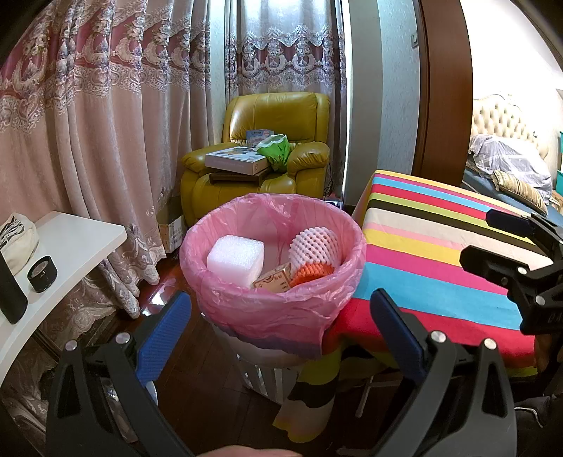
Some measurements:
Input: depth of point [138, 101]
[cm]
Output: Estimated at 76.8 cm.
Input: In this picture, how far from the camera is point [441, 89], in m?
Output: Its depth is about 0.566 m.
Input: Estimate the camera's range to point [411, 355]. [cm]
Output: It's about 6.2 cm away.
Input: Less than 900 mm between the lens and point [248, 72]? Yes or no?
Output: no
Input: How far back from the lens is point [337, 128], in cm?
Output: It's roughly 168.5 cm from the lens.
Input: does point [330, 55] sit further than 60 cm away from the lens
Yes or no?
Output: yes
